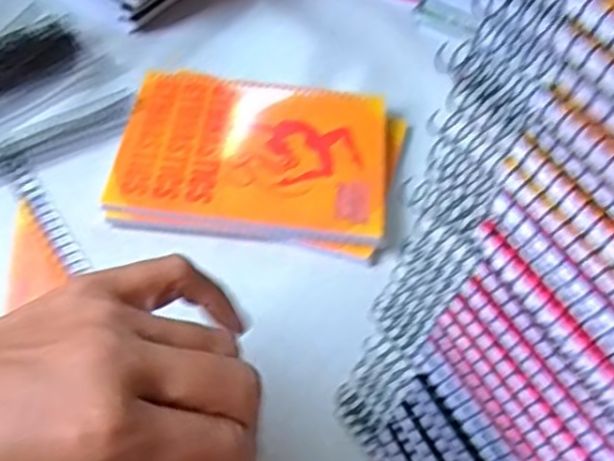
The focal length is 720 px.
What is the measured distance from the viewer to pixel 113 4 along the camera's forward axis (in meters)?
0.628

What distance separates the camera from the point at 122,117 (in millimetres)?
567

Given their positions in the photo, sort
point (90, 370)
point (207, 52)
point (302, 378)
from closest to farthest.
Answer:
point (90, 370) → point (302, 378) → point (207, 52)

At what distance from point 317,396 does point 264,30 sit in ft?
1.205

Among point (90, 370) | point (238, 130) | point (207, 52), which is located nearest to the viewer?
point (90, 370)

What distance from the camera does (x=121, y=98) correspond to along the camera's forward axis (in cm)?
59.1

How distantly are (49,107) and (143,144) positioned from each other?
10.3 cm

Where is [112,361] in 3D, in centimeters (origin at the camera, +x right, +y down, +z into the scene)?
(-5.7, 3.8, 20.7)

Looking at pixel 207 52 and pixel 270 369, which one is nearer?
pixel 270 369

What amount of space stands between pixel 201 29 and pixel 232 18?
0.035 metres

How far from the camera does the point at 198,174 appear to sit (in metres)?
0.524

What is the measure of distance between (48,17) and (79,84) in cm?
7.2

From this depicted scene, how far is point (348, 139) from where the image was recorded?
0.558 metres

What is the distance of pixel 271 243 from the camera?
1.659 ft

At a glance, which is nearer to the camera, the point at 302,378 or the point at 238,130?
the point at 302,378

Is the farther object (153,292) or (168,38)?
(168,38)

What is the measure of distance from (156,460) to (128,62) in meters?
0.479

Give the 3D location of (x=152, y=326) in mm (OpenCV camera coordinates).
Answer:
(-50, 30, 228)

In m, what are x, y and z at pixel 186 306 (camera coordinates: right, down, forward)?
(-0.043, 0.027, 0.253)

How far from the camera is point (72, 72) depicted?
0.602 m

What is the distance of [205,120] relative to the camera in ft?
1.817

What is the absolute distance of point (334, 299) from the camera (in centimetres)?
48.0

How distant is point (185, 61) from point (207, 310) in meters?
0.415
